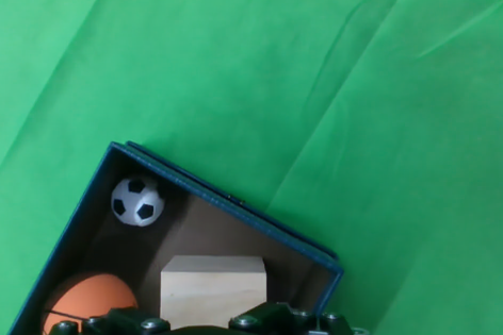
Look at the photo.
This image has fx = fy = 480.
Operator: To spot the green cloth seen at (345, 102) near the beginning of an edge-to-edge sweep of the photo, should the sweep begin at the right or left edge? Return JSON.
Robot: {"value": "right"}
Operator: If the photo is rotated 90 degrees clockwise, which ends up farther left: the orange ball seen at (99, 292) or the tiny soccer ball seen at (136, 199)? Return JSON.
Robot: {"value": "the orange ball"}
Operator: The orange ball seen at (99, 292) lands on which side, left or right, if the image is flipped side-to-side? Return JSON.
Robot: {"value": "right"}
